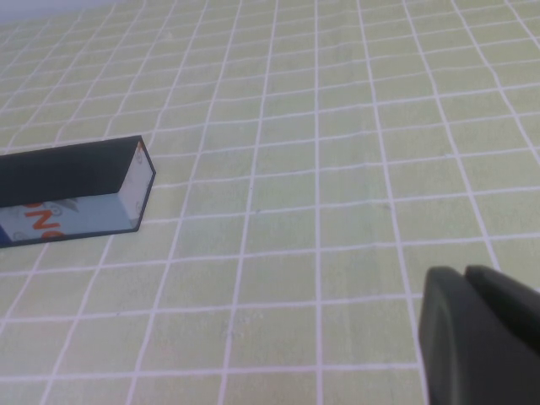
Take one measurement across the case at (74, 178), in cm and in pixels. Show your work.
Actual span ~ 7.2 cm
Edges: (70, 145), (81, 237)
Span in the image = sqrt((81 - 70)**2 + (237 - 145)**2) = 93 px
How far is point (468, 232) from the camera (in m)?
0.319
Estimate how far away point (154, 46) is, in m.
0.652
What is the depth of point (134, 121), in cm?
50.8
